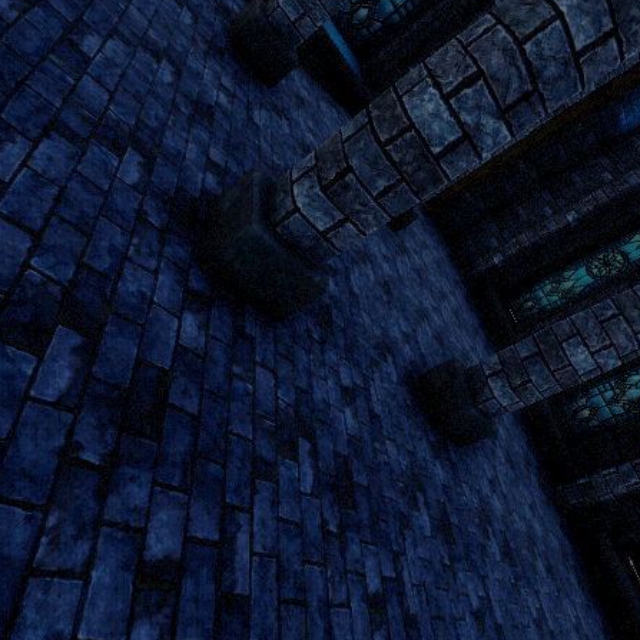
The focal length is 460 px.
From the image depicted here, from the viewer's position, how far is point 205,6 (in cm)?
558

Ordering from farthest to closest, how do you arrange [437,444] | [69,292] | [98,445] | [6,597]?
1. [437,444]
2. [69,292]
3. [98,445]
4. [6,597]

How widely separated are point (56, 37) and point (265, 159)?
207 cm

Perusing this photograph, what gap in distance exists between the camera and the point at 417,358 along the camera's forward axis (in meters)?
5.55

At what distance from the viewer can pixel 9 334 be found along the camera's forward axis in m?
1.84

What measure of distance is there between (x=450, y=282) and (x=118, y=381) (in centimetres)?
877

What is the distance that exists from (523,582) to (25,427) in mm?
5092

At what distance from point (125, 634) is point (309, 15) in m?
6.07

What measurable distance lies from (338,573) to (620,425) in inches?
312

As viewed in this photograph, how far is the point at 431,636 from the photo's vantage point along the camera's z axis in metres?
2.99

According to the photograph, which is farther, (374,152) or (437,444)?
(437,444)

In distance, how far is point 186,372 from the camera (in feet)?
8.02

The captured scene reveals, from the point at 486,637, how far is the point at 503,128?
3779mm

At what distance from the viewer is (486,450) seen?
601cm

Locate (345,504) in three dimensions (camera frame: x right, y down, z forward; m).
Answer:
(0.18, 1.20, 2.96)

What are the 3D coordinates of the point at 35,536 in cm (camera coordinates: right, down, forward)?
(-91, 70, 157)

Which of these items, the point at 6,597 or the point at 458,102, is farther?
the point at 458,102

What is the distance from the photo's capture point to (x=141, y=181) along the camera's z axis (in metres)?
2.94

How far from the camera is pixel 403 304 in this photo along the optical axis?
20.3 ft

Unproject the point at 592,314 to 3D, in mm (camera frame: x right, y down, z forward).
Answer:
(2693, -54, 4295)

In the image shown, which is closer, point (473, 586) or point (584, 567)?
point (473, 586)

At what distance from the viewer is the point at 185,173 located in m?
3.39

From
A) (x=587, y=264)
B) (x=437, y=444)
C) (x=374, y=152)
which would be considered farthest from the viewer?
(x=587, y=264)
